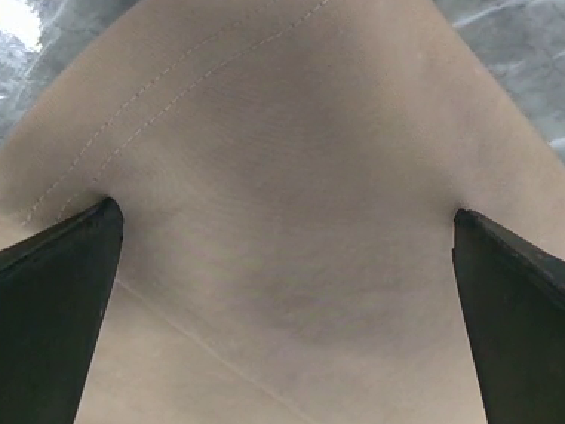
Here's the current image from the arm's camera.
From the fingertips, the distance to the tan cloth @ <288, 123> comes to 25 millimetres.
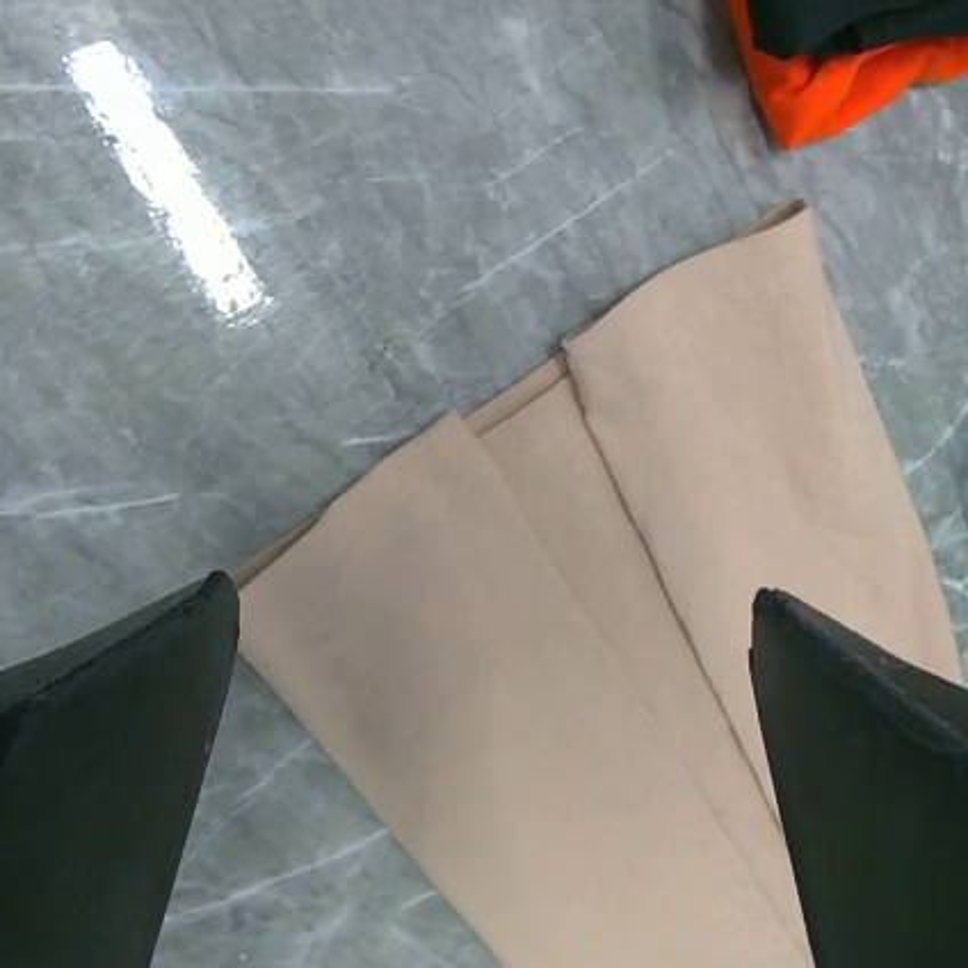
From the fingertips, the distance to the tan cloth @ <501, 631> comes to 155 millimetres.
